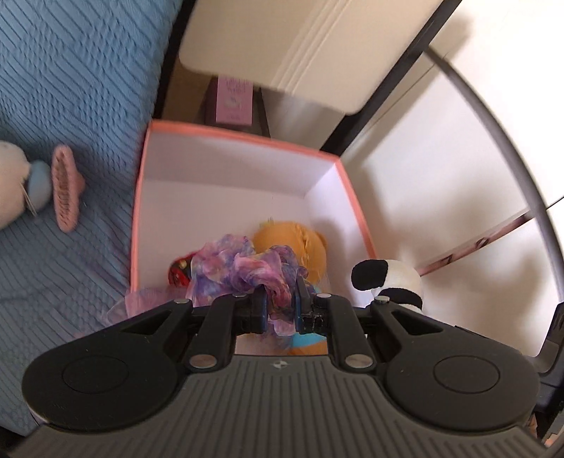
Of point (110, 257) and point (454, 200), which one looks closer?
point (110, 257)

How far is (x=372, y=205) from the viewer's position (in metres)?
0.542

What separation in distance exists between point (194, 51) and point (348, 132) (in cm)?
32.4

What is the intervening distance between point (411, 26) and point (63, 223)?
603mm

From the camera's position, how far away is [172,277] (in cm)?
26.5

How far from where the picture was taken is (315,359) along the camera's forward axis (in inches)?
2.50

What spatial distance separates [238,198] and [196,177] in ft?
0.264

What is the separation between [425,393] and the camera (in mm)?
46

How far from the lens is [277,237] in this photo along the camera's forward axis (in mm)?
351

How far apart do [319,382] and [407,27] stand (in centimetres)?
47.4

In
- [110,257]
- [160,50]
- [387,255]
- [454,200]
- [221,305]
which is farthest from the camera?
[387,255]

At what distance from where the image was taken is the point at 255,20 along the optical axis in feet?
0.826

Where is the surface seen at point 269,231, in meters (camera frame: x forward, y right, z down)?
(0.358, -0.017, 0.003)

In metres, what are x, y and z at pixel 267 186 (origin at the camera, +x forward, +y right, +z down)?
(0.461, -0.027, -0.075)

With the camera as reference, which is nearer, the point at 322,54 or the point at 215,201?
the point at 322,54

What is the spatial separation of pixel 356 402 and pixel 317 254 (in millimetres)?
320

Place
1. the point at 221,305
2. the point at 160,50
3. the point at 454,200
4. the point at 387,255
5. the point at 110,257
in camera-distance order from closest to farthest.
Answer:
the point at 221,305
the point at 160,50
the point at 110,257
the point at 454,200
the point at 387,255

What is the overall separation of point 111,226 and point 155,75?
21.4 centimetres

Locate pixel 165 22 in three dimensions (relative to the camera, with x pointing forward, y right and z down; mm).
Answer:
(181, -115, -204)

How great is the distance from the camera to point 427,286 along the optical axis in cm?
40.1

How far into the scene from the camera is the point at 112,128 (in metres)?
0.260

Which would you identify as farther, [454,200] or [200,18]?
[454,200]

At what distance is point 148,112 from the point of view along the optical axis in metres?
0.269
